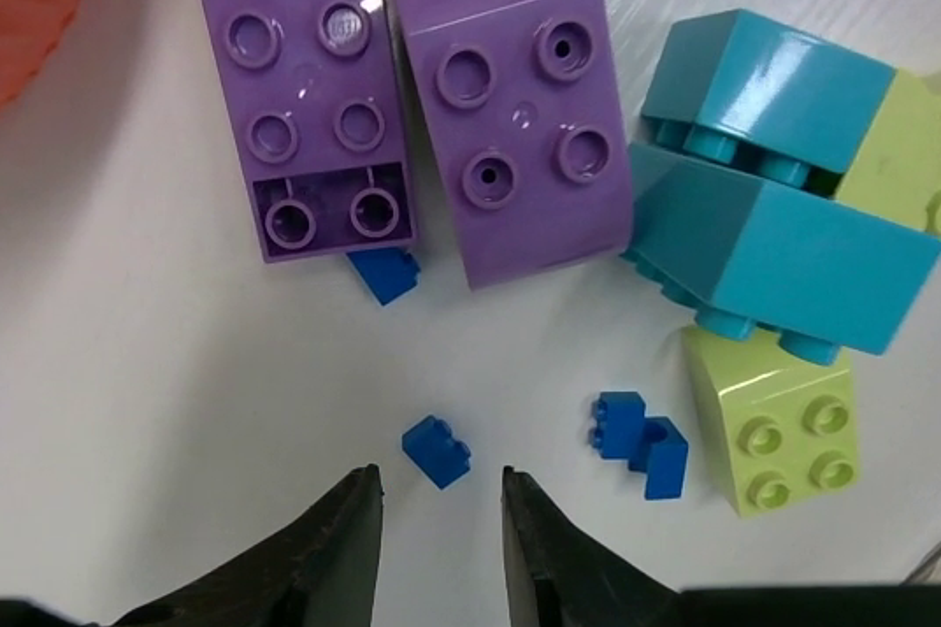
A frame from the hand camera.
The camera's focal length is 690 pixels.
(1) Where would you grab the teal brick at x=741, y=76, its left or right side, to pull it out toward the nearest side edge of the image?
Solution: Right.
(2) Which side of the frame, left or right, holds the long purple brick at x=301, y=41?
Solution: Left.
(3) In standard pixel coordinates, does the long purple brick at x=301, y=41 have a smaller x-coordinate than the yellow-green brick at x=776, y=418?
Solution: Yes.
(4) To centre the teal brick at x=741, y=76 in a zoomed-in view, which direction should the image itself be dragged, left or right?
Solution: Left.
